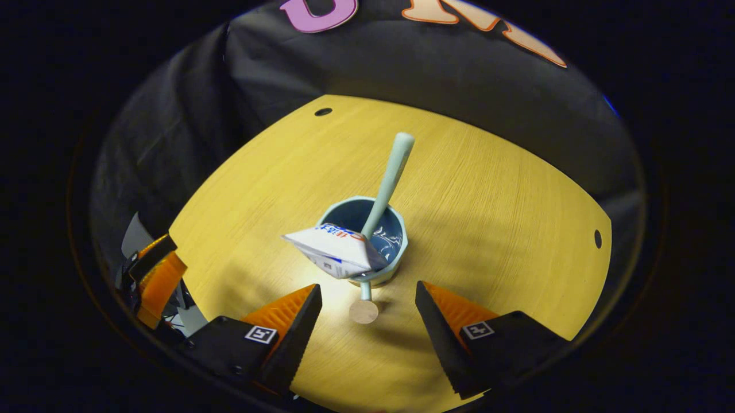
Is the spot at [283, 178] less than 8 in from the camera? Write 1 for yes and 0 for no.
0
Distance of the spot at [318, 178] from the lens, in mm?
322 mm
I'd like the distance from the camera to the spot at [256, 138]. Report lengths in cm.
43.6 cm
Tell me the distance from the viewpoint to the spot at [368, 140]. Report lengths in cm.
36.3 cm
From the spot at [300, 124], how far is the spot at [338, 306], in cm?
50.6 cm
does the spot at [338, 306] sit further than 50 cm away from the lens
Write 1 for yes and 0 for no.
0
